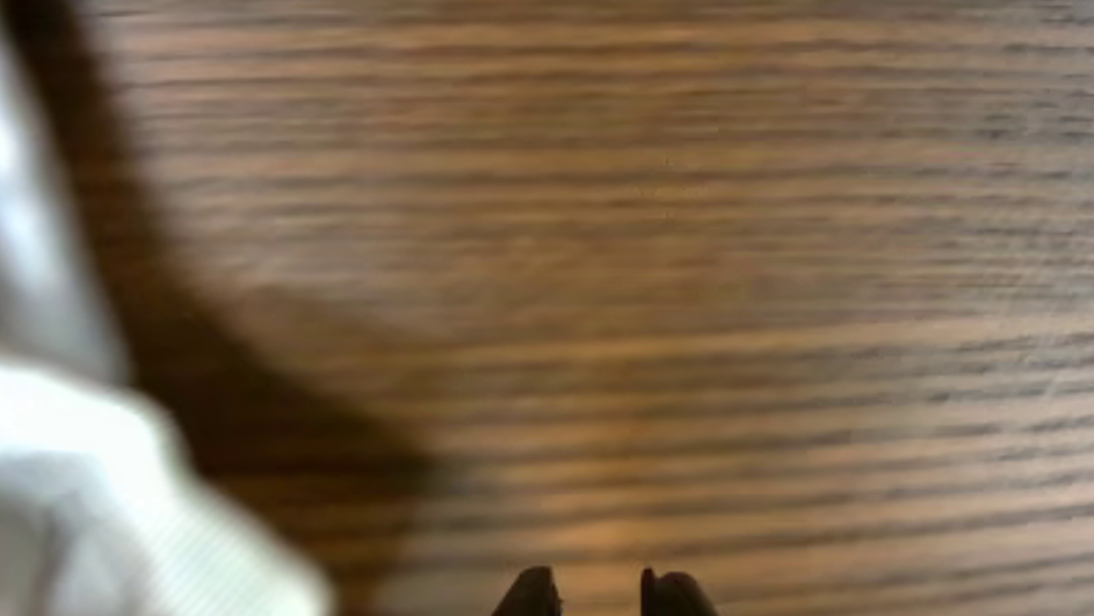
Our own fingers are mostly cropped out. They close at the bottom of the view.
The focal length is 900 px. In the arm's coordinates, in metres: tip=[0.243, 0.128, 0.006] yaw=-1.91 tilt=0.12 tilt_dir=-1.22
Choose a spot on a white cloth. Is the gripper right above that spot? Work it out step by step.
White cloth: at (1, 562)
Where the gripper would land: (607, 506)
Gap right in the picture ~ -0.071 m
Gap up in the picture ~ -0.002 m
Picture right, in the arm's axes = (cos(yaw), sin(yaw)) = (cos(-1.91), sin(-1.91)) = (-0.333, -0.943)
Picture up, in the arm's axes = (-sin(yaw), cos(yaw)) = (0.943, -0.333)
Move = gap right * picture right + gap up * picture up = -0.071 * (-0.333, -0.943) + (-0.002) * (0.943, -0.333) = (0.022, 0.068) m
New position = tip + move = (0.243, 0.128) + (0.022, 0.068) = (0.265, 0.196) m
Distance to move = sqrt(0.022**2 + 0.068**2) = 0.071 m
Lined up (within 0.02 m)? 0.071 >= 0.02, so no
